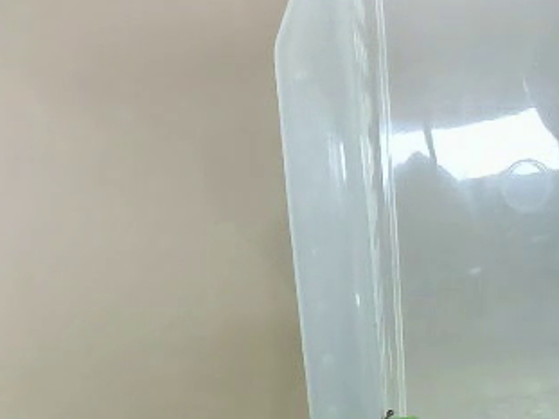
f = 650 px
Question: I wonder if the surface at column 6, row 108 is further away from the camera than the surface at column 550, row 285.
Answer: Yes

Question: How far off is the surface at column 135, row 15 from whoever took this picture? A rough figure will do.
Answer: ~23 cm

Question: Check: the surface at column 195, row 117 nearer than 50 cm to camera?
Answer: Yes

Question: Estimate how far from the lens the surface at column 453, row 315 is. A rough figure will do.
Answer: ~21 cm

